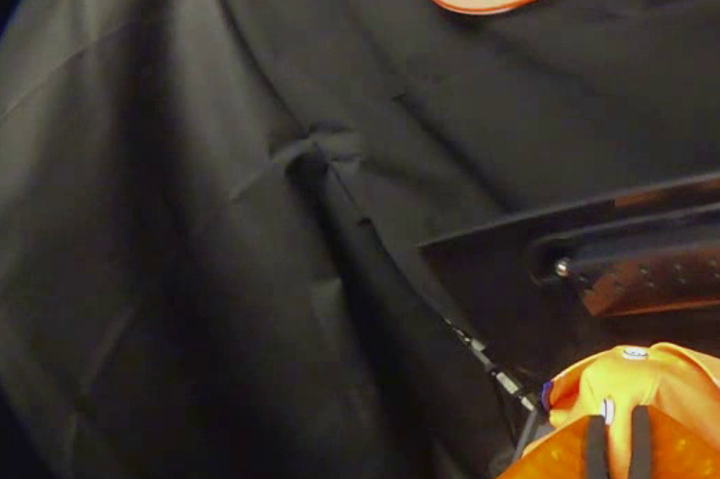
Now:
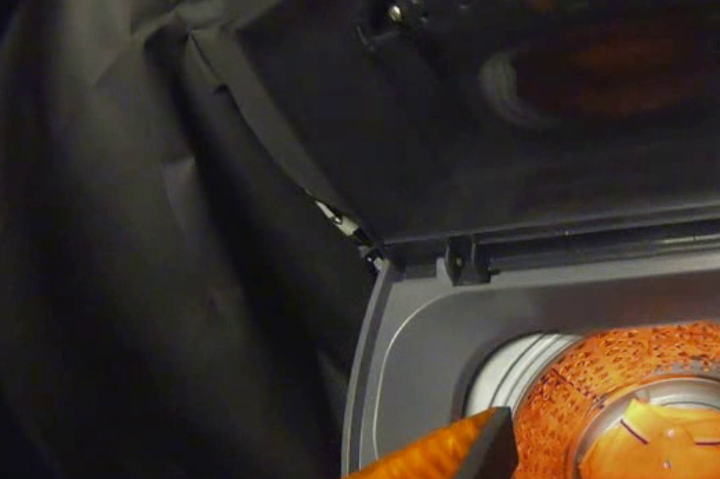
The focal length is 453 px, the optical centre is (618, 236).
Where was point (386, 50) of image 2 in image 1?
[549, 287]
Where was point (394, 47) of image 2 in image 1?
[556, 286]
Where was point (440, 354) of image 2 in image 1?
hidden
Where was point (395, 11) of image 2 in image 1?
[561, 268]
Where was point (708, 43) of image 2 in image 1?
out of view
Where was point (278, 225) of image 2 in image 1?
[412, 337]
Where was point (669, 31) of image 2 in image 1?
out of view
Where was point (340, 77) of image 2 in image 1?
[513, 295]
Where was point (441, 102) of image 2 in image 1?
[596, 322]
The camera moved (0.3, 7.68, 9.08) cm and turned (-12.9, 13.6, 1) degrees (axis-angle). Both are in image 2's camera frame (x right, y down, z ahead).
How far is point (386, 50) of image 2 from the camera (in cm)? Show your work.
Same point in image 1: (549, 287)
Lens distortion: too large to triangulate
Depth by eye: about 17.9 cm
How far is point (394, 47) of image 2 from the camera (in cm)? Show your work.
Same point in image 1: (556, 286)
Lens distortion: too large to triangulate
Depth by eye: about 17.8 cm
